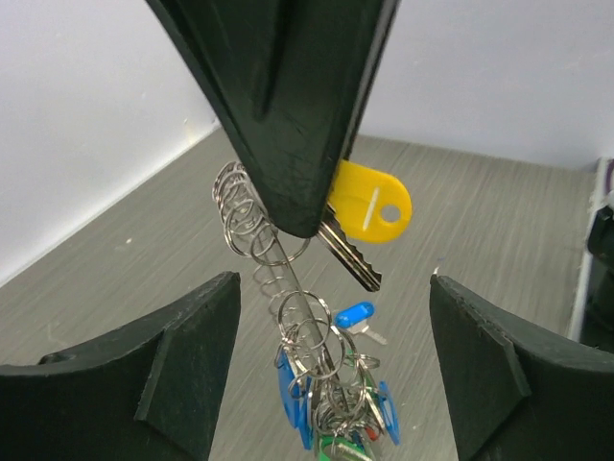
- the point at (424, 324) range from camera (m): 0.448
- the point at (470, 133) range from camera (m): 0.679
- the point at (503, 77) range from camera (m): 0.598
- the point at (401, 111) range from camera (m): 0.726
- the point at (22, 103) range from camera (m): 0.619
- the point at (493, 202) range from camera (m): 0.575
- camera range to the point at (402, 432) (m): 0.367
